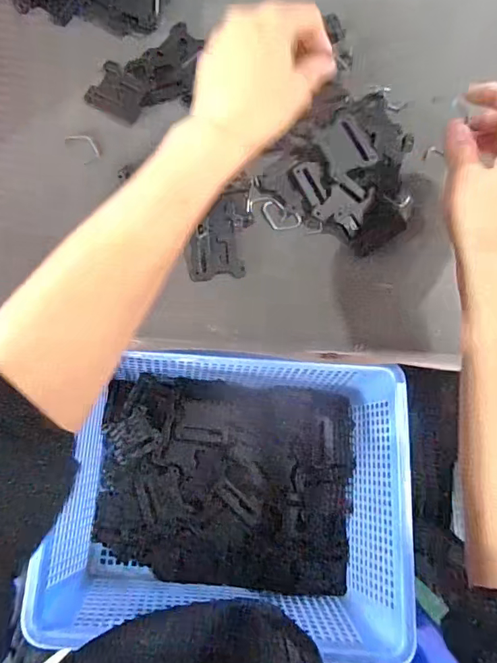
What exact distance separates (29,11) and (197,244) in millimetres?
272

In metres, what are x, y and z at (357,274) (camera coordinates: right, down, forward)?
(0.089, -0.047, 0.397)

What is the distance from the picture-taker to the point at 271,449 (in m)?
0.473

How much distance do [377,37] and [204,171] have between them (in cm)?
30.6

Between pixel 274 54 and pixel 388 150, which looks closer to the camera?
pixel 274 54

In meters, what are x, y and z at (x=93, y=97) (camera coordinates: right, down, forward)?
(-0.136, -0.205, 0.396)

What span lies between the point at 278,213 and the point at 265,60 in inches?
5.35

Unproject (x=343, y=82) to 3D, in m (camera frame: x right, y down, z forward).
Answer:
(0.081, -0.215, 0.408)

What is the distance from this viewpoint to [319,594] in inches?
18.03

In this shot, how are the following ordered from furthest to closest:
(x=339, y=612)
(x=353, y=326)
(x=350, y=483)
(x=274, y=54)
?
(x=350, y=483) → (x=339, y=612) → (x=353, y=326) → (x=274, y=54)

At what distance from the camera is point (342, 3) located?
45.1 centimetres

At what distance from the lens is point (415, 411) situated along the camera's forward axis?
512 mm

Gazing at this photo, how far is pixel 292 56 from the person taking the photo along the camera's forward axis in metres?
0.286

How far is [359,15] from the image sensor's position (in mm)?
454

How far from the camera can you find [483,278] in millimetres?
311

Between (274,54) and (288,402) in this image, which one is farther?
(288,402)

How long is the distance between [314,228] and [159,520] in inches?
12.19

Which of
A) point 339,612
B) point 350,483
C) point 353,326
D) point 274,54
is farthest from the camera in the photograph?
point 350,483

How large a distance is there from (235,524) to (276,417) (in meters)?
0.109

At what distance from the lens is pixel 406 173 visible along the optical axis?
400 mm

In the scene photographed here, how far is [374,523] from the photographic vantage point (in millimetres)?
445

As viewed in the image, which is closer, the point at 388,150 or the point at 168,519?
the point at 388,150

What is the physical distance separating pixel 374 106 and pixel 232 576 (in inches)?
17.38
